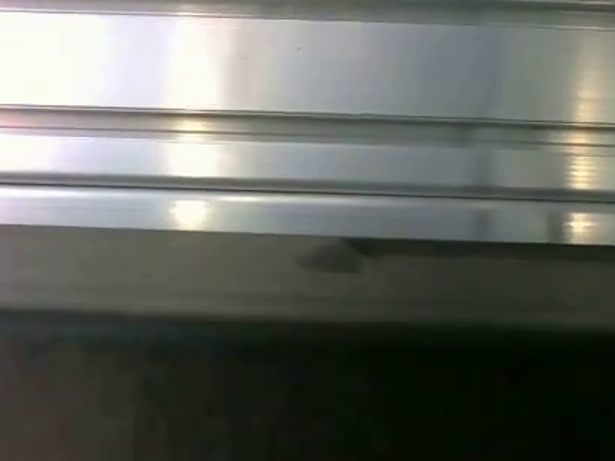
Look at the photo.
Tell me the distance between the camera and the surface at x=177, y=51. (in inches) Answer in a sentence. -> The surface at x=177, y=51 sits 8.0 inches from the camera.
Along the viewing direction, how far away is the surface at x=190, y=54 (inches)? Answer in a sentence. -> The range from the camera to the surface at x=190, y=54 is 8.0 inches.
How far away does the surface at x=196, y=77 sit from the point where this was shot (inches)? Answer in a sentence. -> The depth at the surface at x=196, y=77 is 8.1 inches.
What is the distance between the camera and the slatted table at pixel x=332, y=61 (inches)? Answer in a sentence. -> The camera is separated from the slatted table at pixel x=332, y=61 by 8.0 inches.
